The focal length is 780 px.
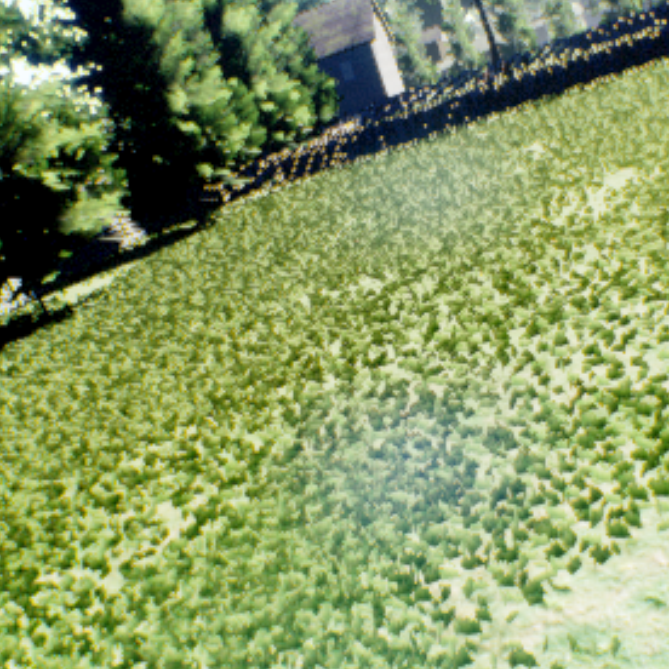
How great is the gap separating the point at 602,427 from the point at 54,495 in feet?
15.9

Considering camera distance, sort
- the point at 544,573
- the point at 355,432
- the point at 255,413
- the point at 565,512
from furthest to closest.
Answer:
the point at 255,413 > the point at 355,432 > the point at 565,512 > the point at 544,573

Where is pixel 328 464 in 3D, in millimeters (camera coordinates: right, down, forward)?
(-18, 939, 5740)

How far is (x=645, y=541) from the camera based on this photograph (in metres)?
3.69

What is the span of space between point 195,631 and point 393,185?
52.5ft

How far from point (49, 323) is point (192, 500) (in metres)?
12.0

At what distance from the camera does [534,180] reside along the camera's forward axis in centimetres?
1336

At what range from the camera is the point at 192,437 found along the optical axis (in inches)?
289

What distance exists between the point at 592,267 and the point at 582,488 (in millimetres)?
4123

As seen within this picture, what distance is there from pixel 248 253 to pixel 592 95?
12.6m

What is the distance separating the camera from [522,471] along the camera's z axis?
15.4 ft

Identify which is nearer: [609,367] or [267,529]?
[267,529]

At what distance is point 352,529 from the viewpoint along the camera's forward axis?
4.75 metres

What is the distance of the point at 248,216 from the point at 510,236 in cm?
1502

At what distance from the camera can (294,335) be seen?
30.8 ft

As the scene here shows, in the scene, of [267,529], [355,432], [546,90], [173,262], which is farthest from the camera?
[546,90]

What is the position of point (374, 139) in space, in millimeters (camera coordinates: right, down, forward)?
(1584, -7270, 28576)

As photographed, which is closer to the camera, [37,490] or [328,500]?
[328,500]

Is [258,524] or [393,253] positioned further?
[393,253]

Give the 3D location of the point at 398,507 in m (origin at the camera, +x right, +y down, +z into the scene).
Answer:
(0.41, 1.06, 4.79)

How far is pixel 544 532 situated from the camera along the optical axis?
401 centimetres

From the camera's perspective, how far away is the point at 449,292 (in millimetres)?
8665

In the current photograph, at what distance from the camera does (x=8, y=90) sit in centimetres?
1597
